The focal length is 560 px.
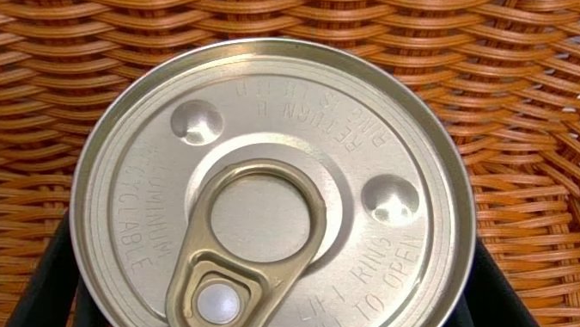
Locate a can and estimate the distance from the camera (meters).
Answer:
(271, 213), 0.094 meters

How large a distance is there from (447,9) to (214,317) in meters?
0.11

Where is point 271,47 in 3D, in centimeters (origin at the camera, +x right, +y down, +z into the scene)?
(-0.4, -2.2, 10.9)

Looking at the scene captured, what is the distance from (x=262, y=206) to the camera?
94mm

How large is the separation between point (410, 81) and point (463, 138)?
0.111ft

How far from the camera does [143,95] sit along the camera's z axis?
0.10 meters

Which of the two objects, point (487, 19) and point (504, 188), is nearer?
point (487, 19)

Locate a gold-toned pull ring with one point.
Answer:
(245, 256)

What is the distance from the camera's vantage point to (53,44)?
153mm

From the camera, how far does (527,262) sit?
186 millimetres

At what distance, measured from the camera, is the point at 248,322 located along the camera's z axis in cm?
8.5

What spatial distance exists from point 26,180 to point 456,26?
140mm

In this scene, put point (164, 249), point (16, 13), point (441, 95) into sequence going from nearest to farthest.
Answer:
point (164, 249) → point (16, 13) → point (441, 95)

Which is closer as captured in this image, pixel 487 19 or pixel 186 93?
pixel 186 93

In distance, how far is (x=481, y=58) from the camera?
16.9 centimetres

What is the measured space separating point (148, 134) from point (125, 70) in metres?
0.07

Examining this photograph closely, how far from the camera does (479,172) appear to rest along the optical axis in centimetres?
19.7

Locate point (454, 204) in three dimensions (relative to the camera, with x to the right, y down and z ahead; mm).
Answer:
(28, 7, 100)

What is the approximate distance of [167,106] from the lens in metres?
0.10
